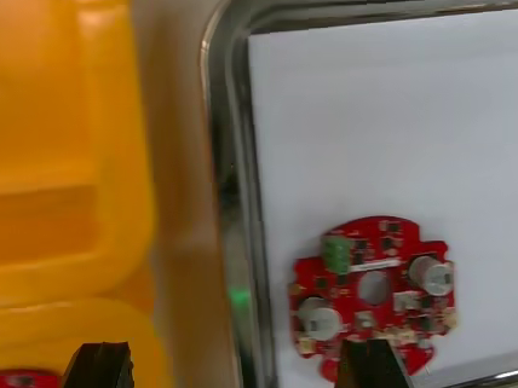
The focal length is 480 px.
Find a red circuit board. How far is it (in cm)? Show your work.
Location: (370, 277)
Endpoints: (289, 304), (452, 291)
Span in the image = √((452 − 289)² + (304 − 291)²) = 164 px
Physical span ≈ 8.1 cm
Depth = focal length × physical span / span in the image = 480 × 8.1 / 164 = 23.7 cm
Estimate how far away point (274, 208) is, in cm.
23.4
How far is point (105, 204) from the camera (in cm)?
15.4
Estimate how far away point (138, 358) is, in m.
0.166
